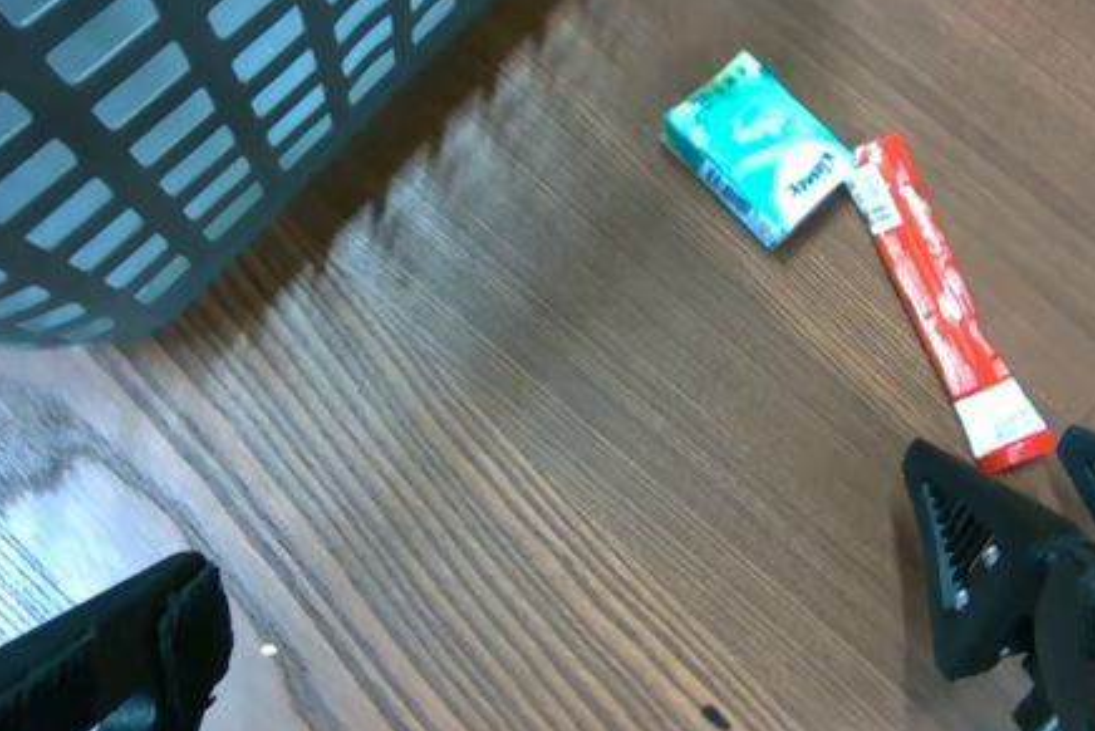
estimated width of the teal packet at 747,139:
7.1 centimeters.
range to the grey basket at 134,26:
18.3 centimeters.
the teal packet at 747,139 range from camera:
35.0 centimeters.
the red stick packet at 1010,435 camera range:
34.8 centimeters.
